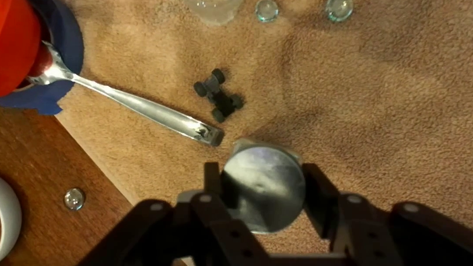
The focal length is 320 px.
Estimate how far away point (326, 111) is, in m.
0.262
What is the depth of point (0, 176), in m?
0.321
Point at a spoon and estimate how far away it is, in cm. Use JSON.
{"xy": [50, 71], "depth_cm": 27.6}
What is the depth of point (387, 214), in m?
0.127
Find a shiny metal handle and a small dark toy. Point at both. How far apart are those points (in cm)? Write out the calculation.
Shiny metal handle: pixel (171, 118), depth ≈ 27.8 cm
Small dark toy: pixel (208, 88), depth ≈ 26.8 cm
Offset in the image plane ≈ 4.0 cm
Depth offset = 27.8 - 26.8 = 1.0 cm
Distance = sqrt(offset in the image plane^2 + depth offset^2) = sqrt(4.0^2 + 1.0^2) = 4.1 cm
